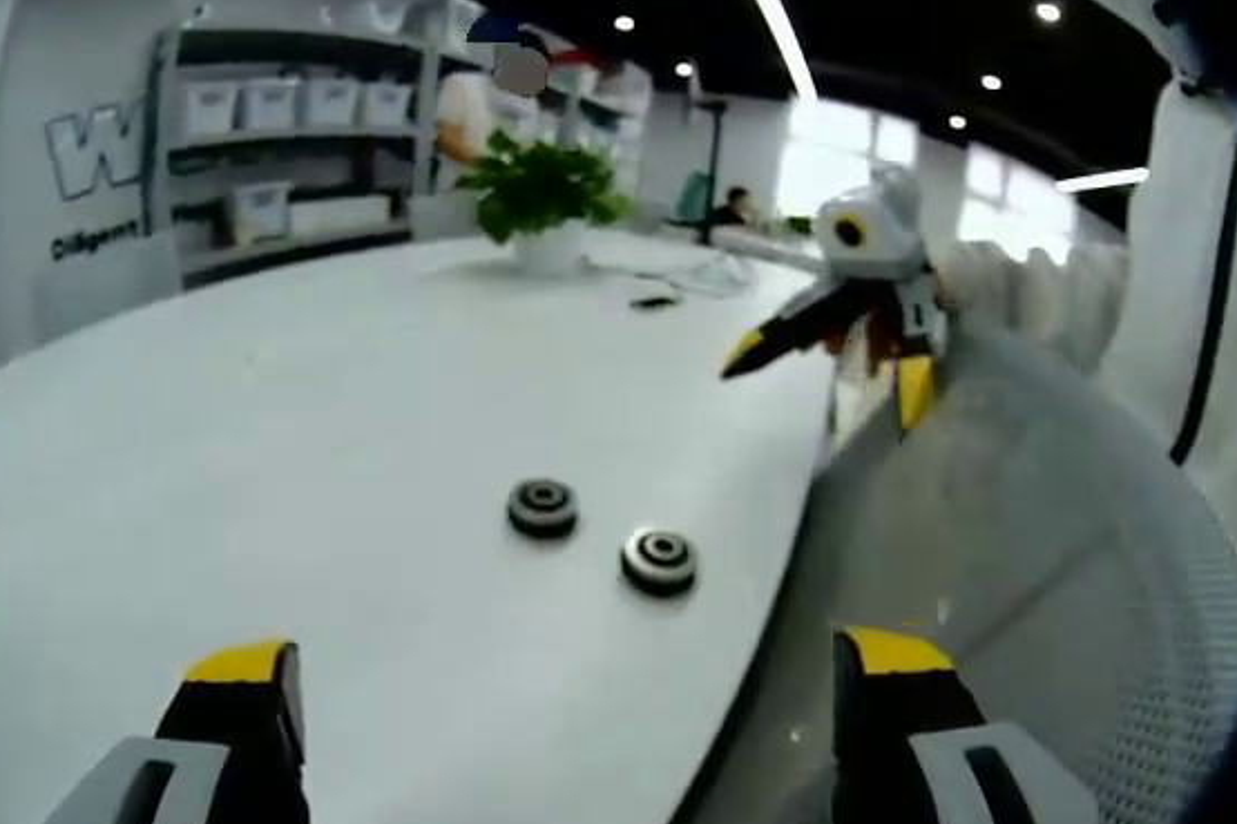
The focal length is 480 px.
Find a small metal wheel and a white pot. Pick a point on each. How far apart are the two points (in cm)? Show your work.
Small metal wheel: pixel (541, 510), depth: about 27.5 cm
White pot: pixel (552, 255), depth: about 93.5 cm
Offset across the image: about 39.6 cm
Depth offset = 93.5 - 27.5 = 66.0 cm
Distance = sqrt(offset across the image^2 + depth offset^2) = sqrt(39.6^2 + 66.0^2) = 77.0 cm
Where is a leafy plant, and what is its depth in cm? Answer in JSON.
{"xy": [541, 186], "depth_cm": 83.3}
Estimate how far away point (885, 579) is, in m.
0.214
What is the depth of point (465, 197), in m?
1.416
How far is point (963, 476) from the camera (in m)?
0.197
